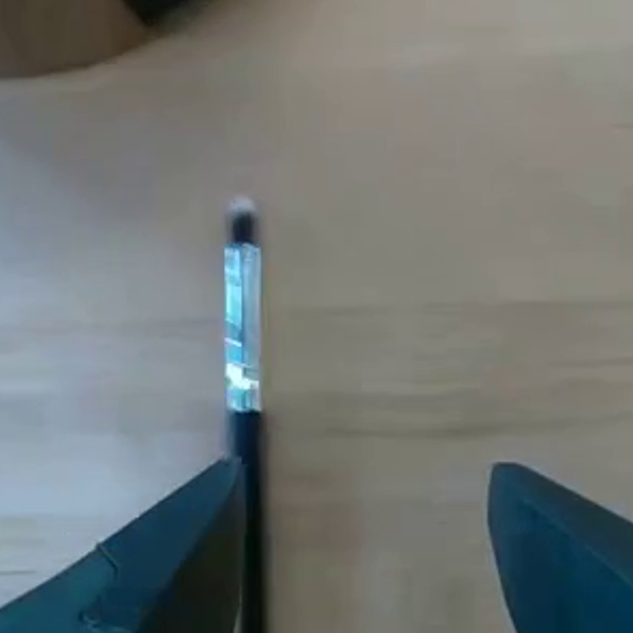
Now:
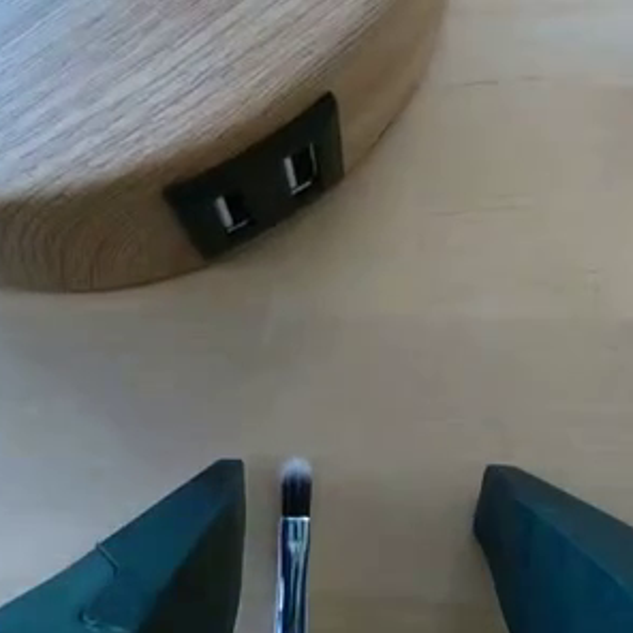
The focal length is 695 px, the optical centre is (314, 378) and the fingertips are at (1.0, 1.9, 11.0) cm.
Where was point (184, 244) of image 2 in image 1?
[122, 6]
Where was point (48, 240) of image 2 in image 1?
[3, 5]
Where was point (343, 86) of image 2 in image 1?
out of view
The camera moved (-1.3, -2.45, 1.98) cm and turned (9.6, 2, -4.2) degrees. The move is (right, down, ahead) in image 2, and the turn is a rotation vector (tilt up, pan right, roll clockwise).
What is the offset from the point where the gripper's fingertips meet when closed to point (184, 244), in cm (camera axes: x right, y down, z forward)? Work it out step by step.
Match in image 1: (122, 6)
Lens distortion: small
Corrected for the turn = (122, 6) rotated by (-9.6, -2, 4.2) degrees = (133, 129)
Shift in y = 129 - 244 = -115 px
Pixels from centre = 129 - 378 = -249 px
Depth = (focal length × move down - pixels from centre × move ahead) / shift = (695 × (-2.45) - (-249) × 1.98) / (-115) = (-1702.75 - (-493.02)) / (-115) = -1209.73 / (-115) = 10.5 cm
Right of the camera = (x - centre x) × depth / focal length = (184 - 314) × 10.5 / 695 = -2.0 cm
Down from the camera = (y - centre y) × depth / focal length = (244 - 378) × 10.5 / 695 = -2.0 cm
From the fingertips = (right, down, depth) - fingertips = (-2.0, -2.0, 10.5) - (1.0, 1.9, 11.0) = (-3.0, -3.9, -0.5) cm
Between the fingers? no
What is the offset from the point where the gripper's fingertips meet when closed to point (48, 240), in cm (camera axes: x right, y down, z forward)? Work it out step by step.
Match in image 1: (3, 5)
Lens distortion: small
Corrected for the turn = (3, 5) rotated by (-9.6, -2, 4.2) degrees = (20, 119)
Shift in y = 119 - 240 = -121 px
Pixels from centre = 119 - 378 = -259 px
Depth = (focal length × move down - pixels from centre × move ahead) / shift = (695 × (-2.45) - (-259) × 1.98) / (-121) = (-1702.75 - (-512.82)) / (-121) = -1189.93 / (-121) = 9.8 cm
Right of the camera = (x - centre x) × depth / focal length = (48 - 314) × 9.8 / 695 = -3.8 cm
Down from the camera = (y - centre y) × depth / focal length = (240 - 378) × 9.8 / 695 = -1.9 cm
From the fingertips = (right, down, depth) - fingertips = (-3.8, -1.9, 9.8) - (1.0, 1.9, 11.0) = (-4.8, -3.8, -1.2) cm
Between the fingers? no
